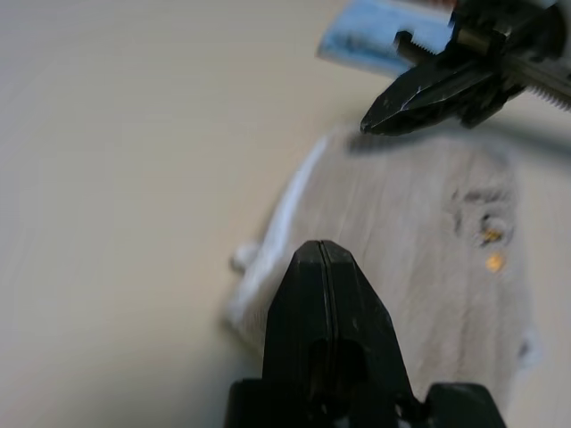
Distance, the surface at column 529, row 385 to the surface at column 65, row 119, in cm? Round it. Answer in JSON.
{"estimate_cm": 33}
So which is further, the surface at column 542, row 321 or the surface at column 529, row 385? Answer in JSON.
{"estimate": "surface at column 542, row 321"}
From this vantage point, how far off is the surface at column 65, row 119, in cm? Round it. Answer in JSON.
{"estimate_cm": 26}
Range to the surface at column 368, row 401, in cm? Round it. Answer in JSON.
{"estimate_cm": 6}
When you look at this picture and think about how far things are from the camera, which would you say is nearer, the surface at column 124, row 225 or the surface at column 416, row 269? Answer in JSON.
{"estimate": "surface at column 416, row 269"}
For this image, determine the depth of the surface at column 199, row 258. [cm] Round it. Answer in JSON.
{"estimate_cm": 18}
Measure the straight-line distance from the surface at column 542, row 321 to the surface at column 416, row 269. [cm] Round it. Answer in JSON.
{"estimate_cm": 8}
